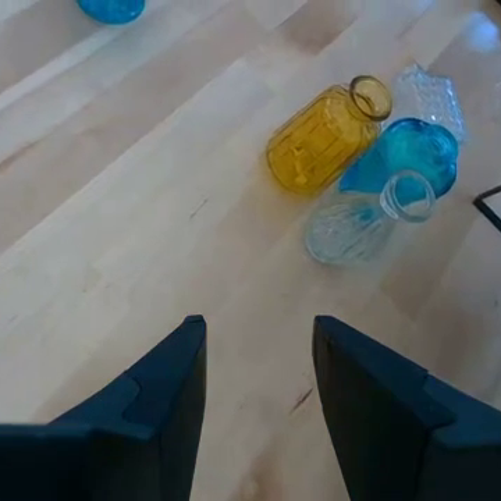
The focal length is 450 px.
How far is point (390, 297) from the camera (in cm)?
40.8
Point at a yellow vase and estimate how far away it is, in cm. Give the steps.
Position in the image: (331, 131)
Endpoints: (277, 180), (384, 86)
Apparent size = √((384 − 277)² + (180 − 86)²) = 142 px
Actual size ≈ 11.1 cm
Depth = focal length × actual size / apparent size = 450 × 11.1 / 142 = 35.2 cm
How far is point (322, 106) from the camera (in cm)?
32.9
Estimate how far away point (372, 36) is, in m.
0.483
